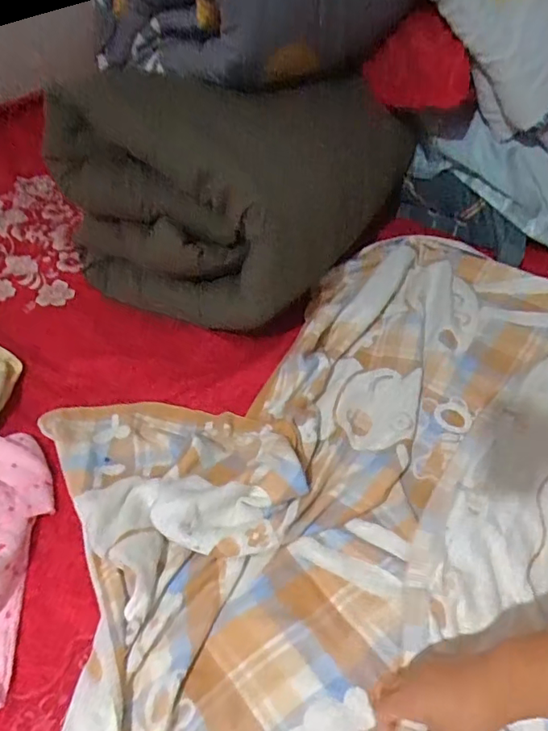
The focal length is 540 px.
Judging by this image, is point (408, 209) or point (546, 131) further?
point (408, 209)

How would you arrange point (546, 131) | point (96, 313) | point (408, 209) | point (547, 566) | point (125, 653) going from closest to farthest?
point (125, 653)
point (547, 566)
point (546, 131)
point (96, 313)
point (408, 209)

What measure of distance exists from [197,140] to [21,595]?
2.416 ft

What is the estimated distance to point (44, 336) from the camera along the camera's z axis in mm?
856

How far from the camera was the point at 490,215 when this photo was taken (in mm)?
896

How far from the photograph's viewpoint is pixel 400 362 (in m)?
0.788

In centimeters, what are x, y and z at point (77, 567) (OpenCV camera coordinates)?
(-21.9, 22.5, 60.7)

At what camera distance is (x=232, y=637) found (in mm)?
569

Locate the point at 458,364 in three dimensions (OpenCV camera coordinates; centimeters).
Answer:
(26.6, -0.2, 78.7)

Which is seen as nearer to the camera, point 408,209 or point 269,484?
point 269,484

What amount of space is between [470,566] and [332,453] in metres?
0.198

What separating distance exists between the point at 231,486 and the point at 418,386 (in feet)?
1.008

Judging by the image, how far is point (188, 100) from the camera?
88.3cm

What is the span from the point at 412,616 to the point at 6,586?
430 millimetres

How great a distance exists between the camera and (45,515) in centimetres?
64.3

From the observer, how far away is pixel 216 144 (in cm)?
94.0

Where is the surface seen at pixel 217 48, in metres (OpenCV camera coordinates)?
(-0.085, -0.474, 0.815)

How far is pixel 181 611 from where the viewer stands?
585 millimetres

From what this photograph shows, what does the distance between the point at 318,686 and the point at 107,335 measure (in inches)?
22.67

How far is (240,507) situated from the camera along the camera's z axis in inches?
24.26

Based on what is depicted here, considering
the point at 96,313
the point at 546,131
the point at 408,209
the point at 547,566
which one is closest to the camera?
the point at 547,566

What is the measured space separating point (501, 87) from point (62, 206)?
0.809 metres

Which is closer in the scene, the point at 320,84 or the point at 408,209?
the point at 320,84
